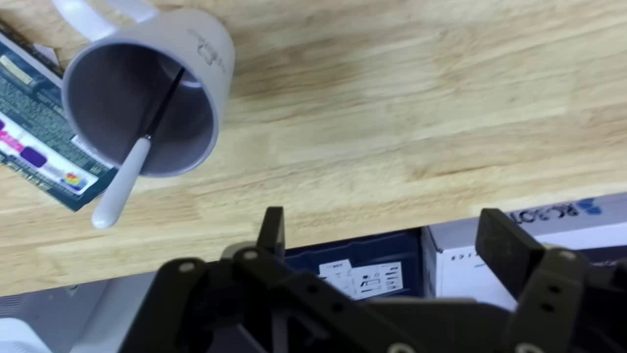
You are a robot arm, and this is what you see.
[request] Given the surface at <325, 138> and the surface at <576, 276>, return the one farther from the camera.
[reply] The surface at <325, 138>, I'd say.
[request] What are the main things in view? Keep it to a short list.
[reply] Mug, white-handled utensil, wooden table, boxes, black gripper
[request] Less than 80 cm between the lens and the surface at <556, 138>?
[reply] yep
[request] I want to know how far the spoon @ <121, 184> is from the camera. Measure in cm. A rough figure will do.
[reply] Depth: 19 cm.
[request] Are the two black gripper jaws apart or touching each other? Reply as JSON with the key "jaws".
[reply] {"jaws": "apart"}
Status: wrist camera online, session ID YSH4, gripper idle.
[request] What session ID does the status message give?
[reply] YSH4
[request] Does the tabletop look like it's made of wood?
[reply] Yes, the tabletop has a light wood grain.
